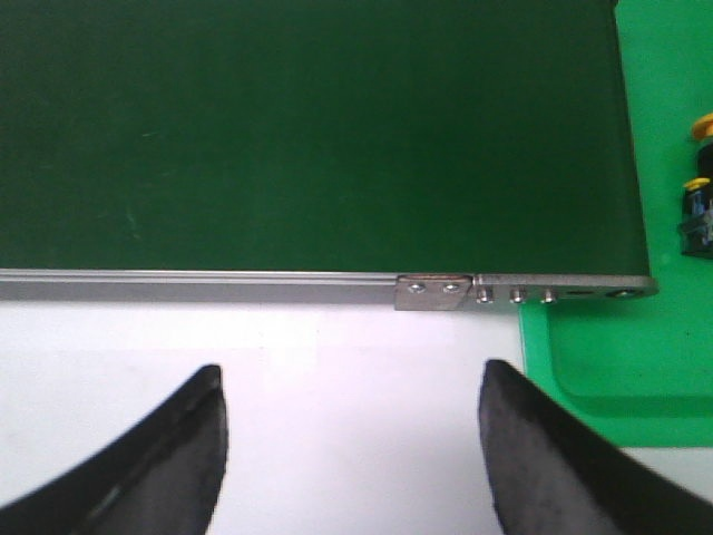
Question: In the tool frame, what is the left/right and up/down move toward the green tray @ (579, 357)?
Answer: Right by 12 centimeters, then down by 9 centimeters

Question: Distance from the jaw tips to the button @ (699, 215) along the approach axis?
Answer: Around 19 centimeters

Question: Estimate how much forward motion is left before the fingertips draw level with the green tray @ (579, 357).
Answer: Around 16 centimeters

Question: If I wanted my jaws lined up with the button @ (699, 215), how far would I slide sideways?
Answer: Right by 18 centimeters

